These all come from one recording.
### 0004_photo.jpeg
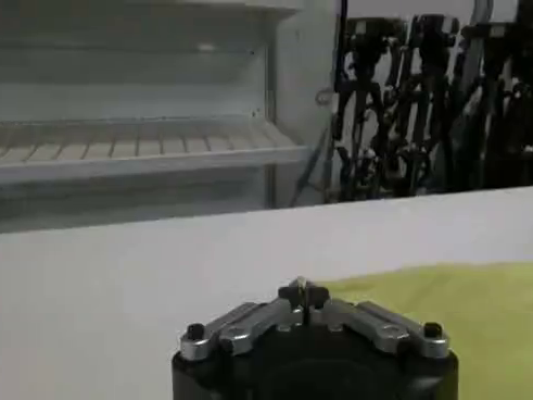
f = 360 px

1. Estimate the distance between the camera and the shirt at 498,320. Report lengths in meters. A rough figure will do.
Approximately 0.28 metres.
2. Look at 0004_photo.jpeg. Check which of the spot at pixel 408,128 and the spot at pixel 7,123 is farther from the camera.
The spot at pixel 408,128.
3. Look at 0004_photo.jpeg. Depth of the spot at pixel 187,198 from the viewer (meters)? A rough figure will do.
Approximately 1.27 metres.
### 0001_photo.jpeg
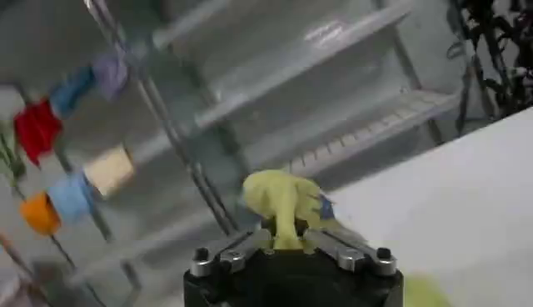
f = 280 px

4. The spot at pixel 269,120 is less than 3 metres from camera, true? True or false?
True.
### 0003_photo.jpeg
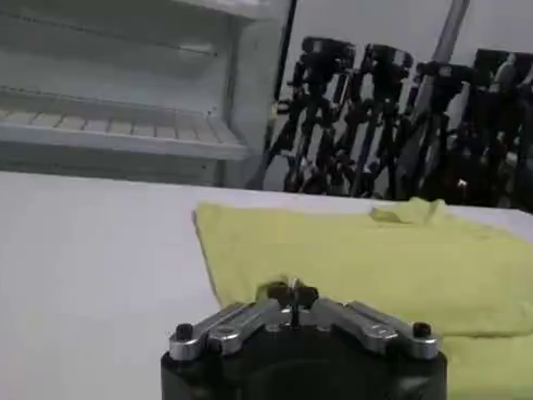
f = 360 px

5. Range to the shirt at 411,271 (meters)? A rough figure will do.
Approximately 0.40 metres.
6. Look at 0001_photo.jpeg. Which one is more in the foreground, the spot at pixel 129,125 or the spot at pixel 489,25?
The spot at pixel 489,25.
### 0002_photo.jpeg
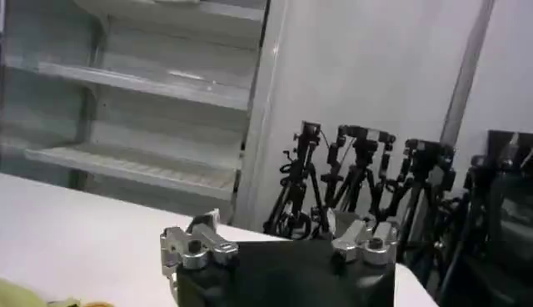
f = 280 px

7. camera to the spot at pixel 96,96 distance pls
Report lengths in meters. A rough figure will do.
Approximately 1.48 metres.
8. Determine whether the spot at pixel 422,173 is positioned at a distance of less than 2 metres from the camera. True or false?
True.
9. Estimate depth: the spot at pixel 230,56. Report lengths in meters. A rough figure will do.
Approximately 1.43 metres.
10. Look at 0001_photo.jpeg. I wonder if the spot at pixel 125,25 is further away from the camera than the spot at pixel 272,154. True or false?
False.
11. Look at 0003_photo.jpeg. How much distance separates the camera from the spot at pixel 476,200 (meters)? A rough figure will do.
Approximately 1.40 metres.
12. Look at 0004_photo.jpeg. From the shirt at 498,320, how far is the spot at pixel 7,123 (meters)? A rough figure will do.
Approximately 1.26 metres.
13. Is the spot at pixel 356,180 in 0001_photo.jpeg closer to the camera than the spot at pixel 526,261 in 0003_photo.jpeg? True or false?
False.
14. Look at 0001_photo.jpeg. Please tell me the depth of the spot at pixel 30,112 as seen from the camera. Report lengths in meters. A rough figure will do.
Approximately 1.48 metres.
